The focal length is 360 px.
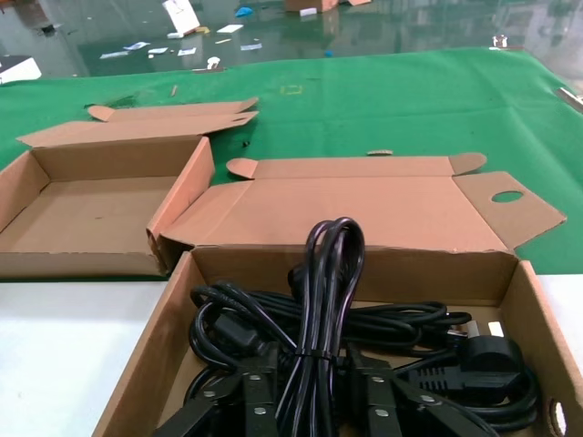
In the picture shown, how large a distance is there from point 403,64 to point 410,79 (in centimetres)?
7.1

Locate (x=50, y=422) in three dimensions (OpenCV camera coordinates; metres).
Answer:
(-0.164, 0.137, 0.239)

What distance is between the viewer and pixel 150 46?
3392 millimetres

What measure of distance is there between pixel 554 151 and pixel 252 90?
18.69 inches

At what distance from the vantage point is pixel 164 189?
0.453 meters

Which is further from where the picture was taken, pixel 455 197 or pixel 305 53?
pixel 305 53

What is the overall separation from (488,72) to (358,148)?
32.4 cm

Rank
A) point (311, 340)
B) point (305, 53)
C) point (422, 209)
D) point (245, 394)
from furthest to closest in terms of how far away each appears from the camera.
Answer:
point (305, 53) → point (422, 209) → point (311, 340) → point (245, 394)

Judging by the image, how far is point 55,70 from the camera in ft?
10.144

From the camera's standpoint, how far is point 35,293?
1.094 feet

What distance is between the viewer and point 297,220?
1.059 feet

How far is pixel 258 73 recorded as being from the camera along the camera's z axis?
70.9cm

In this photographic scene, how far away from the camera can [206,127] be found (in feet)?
1.600

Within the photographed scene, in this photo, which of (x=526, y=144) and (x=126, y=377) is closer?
(x=126, y=377)

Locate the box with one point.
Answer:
[363, 264]

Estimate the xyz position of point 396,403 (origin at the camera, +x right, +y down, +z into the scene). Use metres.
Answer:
(0.035, 0.063, 0.121)

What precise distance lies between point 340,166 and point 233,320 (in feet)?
0.826

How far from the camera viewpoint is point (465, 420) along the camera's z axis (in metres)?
0.105
